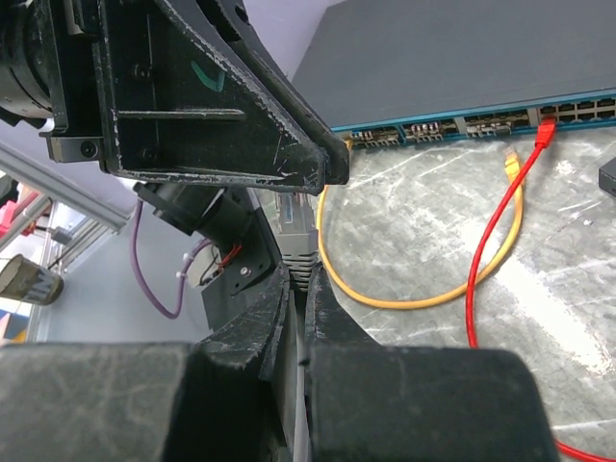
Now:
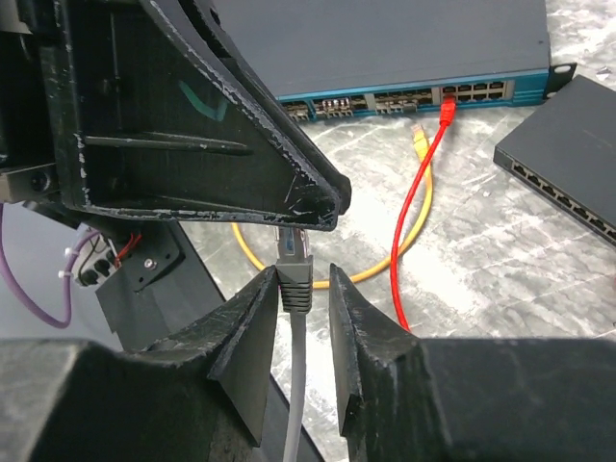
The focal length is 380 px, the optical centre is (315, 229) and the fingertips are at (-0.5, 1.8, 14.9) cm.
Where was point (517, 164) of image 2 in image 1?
out of view
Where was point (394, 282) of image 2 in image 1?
[469, 309]
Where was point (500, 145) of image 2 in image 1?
[604, 168]
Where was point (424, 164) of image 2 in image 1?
[514, 186]
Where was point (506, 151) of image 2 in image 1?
[612, 174]
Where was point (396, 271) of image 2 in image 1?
[472, 298]
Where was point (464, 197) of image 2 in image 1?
[559, 225]
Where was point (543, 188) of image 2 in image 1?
out of view
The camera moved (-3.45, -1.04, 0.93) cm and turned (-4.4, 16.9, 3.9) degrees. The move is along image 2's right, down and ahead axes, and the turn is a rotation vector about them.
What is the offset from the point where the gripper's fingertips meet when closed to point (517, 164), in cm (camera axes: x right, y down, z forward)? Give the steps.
In image 1: out of view, so can't triangulate
Estimated depth ≈ 32.2 cm
Right of the camera ≈ 17.3 cm
Down from the camera ≈ -5.6 cm
From the fingertips = (right, down, depth) - fingertips = (17.3, -5.6, 32.2) - (-0.5, 1.8, 14.9) = (17.8, -7.4, 17.3) cm
Is that point where the fingertips would close? no
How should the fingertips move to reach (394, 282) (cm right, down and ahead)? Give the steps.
In image 1: (469, 309)
Lens distortion: small
Corrected for the turn = (469, 309) rotated by (4.4, -16.9, -3.9) degrees = (352, 268)
Shift in x = 352 - 394 = -42 px
Pixels from centre = 352 - 315 = 37 px
Depth = (focal length * move right - pixels from centre * move ahead) / shift = (380 * (-3.45) - 37 * 0.93) / (-42) = (-1311 - 34.41) / (-42) = -1345.41 / (-42) = 32.0 cm
Right of the camera = (x - centre x) * depth / focal length = (394 - 315) * 32.0 / 380 = 6.7 cm
Down from the camera = (y - centre y) * depth / focal length = (282 - 229) * 32.0 / 380 = 4.5 cm
From the fingertips = (right, down, depth) - fingertips = (6.7, 4.5, 32.0) - (-0.5, 1.8, 14.9) = (7.2, 2.7, 17.1) cm
Is that point where the fingertips would close? no
